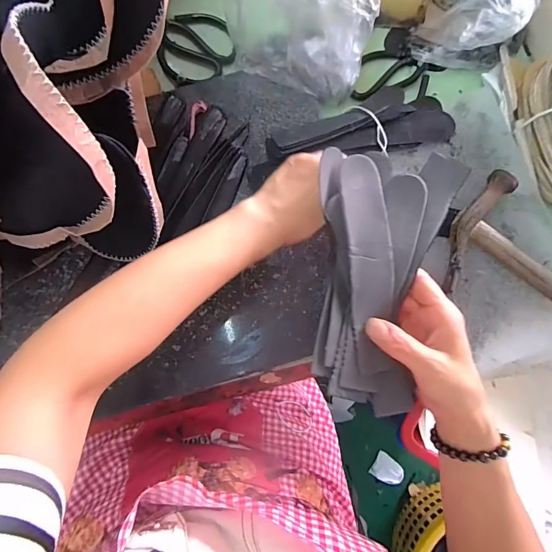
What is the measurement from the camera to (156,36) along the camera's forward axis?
312mm

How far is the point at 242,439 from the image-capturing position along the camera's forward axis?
473mm

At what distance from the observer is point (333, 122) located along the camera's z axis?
0.43m

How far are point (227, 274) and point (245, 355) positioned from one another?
115 mm

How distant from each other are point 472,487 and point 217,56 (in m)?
0.54

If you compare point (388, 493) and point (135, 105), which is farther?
point (388, 493)

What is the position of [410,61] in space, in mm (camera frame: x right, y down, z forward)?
(165, -263, 466)

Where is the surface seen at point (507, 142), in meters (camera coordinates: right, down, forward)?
(0.265, -0.153, 0.436)

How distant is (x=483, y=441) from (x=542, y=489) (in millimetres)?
465

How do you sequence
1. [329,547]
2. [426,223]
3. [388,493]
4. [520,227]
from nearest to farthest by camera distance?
[329,547], [426,223], [520,227], [388,493]

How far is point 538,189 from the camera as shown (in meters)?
0.43

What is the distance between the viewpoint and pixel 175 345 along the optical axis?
394 mm

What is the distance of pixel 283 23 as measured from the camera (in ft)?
1.35

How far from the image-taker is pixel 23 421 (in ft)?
0.75

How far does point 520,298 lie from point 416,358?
0.19 meters

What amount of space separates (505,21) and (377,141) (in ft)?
0.63

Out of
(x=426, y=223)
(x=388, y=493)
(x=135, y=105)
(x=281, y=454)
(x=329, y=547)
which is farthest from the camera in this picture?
(x=388, y=493)

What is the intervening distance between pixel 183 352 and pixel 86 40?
290 millimetres

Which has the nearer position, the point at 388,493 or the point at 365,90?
the point at 365,90

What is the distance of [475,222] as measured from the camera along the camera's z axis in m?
0.39

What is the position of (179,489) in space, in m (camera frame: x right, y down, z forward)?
(-0.069, 0.154, 0.275)

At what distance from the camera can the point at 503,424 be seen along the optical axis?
0.69 metres

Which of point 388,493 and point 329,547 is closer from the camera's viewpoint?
point 329,547
